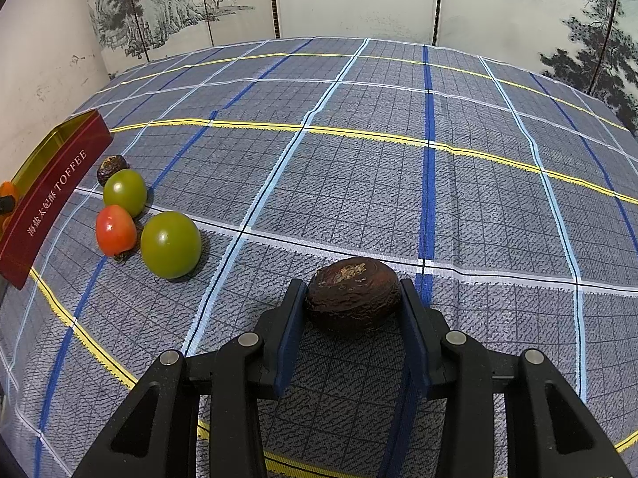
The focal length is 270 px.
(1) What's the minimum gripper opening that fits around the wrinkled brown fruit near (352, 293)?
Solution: 3.8 centimeters
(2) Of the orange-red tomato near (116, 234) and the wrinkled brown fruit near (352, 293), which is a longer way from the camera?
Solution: The orange-red tomato
